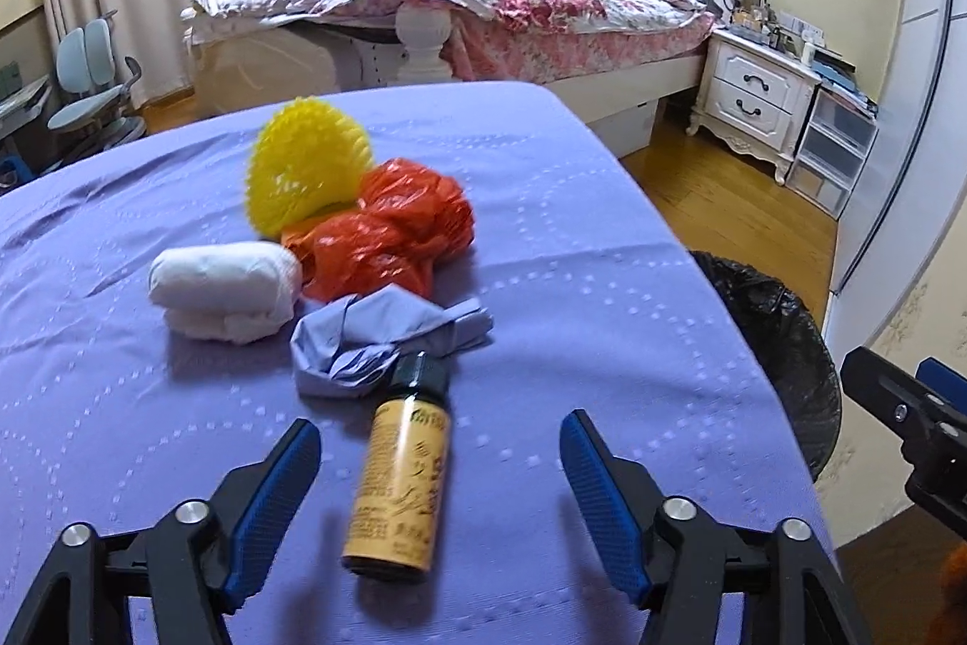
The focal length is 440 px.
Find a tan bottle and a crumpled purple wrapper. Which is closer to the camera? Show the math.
Tan bottle: at (403, 494), depth ≈ 10.7 cm
Crumpled purple wrapper: at (373, 337), depth ≈ 14.7 cm
Compare the depths: 10.7 < 14.7
Closer to the camera: tan bottle
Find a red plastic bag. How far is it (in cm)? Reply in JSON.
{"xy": [398, 233], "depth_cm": 16.2}
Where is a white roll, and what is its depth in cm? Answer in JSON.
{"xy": [223, 291], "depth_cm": 14.9}
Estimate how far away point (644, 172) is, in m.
1.411
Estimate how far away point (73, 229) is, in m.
0.244
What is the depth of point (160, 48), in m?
1.927
